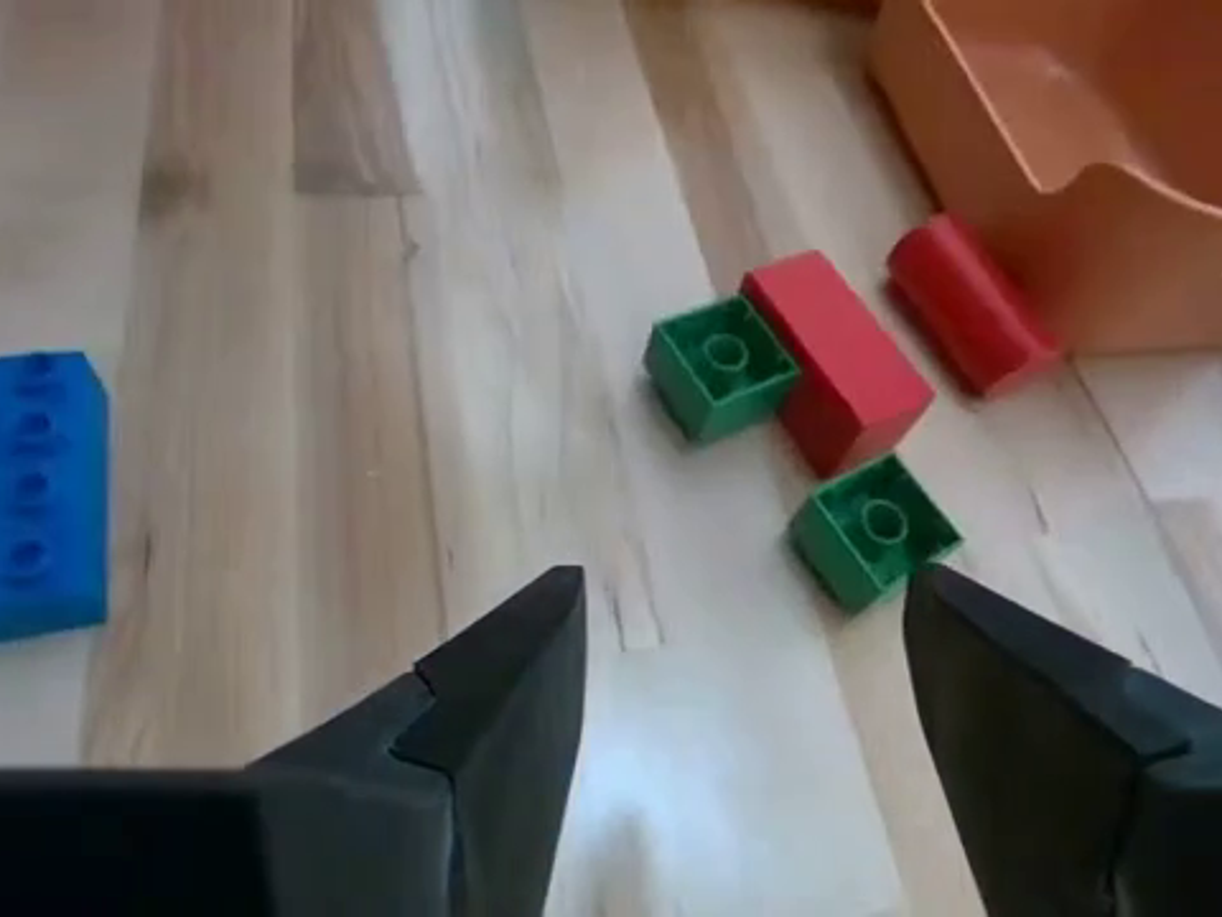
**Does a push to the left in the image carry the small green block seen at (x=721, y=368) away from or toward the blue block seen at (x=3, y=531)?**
Toward.

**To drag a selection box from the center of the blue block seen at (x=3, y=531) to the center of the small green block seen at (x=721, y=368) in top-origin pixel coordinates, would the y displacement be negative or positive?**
Negative.

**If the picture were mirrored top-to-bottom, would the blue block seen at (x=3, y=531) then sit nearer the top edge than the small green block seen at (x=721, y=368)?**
Yes.

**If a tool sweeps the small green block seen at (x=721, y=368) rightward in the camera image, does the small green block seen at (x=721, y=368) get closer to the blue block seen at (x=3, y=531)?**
No.

